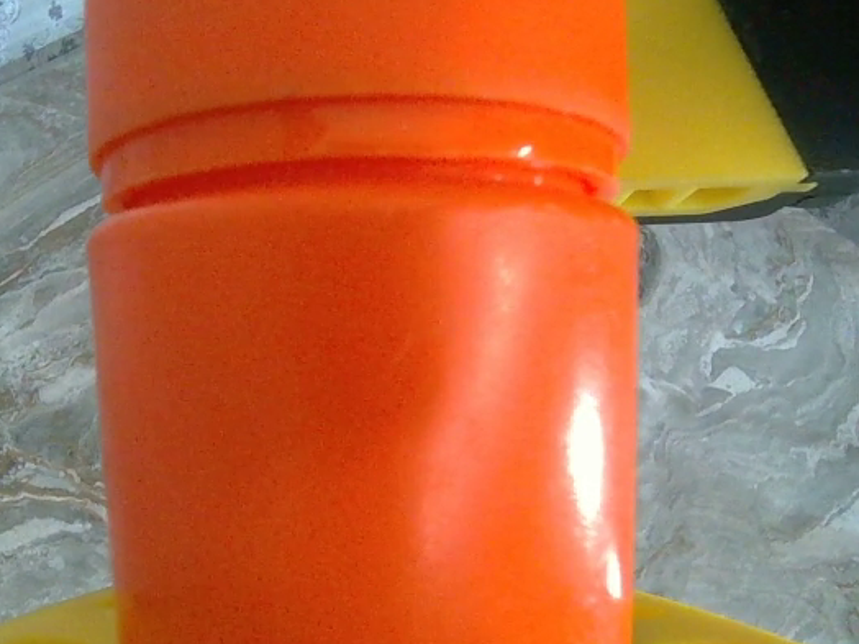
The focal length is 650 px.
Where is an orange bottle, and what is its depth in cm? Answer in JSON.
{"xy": [366, 259], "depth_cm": 4.7}
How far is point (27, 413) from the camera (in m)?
0.32
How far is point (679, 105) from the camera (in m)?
0.10
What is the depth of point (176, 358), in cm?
5.0
